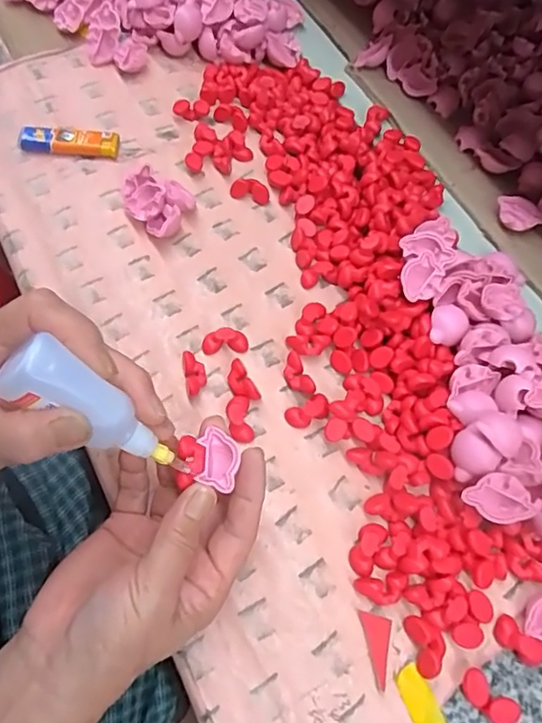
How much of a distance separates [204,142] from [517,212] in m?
0.255

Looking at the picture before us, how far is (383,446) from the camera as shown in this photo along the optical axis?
375 millimetres

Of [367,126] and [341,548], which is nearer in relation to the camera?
[341,548]

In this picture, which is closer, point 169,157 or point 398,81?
point 169,157

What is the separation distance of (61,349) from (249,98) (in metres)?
0.345

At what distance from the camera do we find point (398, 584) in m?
0.337

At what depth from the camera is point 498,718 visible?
32.5 centimetres

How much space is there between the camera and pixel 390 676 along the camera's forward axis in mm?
330

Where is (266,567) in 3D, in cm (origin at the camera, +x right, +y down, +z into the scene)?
(-0.4, 12.2, 34.3)

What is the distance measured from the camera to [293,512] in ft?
1.174

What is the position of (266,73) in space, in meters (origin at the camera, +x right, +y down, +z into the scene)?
(-0.005, -0.260, 0.506)

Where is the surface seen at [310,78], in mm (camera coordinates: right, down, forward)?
(35, -254, 507)

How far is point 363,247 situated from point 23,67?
0.349 metres

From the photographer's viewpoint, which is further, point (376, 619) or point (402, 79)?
point (402, 79)

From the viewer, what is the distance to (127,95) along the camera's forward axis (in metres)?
0.495

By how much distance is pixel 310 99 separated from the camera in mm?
498

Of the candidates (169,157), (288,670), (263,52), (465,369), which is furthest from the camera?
(263,52)

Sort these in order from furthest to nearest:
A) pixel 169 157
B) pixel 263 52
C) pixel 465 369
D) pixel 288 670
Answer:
pixel 263 52
pixel 169 157
pixel 465 369
pixel 288 670

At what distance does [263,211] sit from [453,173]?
16.9cm

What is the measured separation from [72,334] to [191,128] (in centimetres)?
31.3

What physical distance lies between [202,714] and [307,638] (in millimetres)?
69

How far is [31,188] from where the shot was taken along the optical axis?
1.446ft

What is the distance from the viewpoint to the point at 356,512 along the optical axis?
36.4 cm
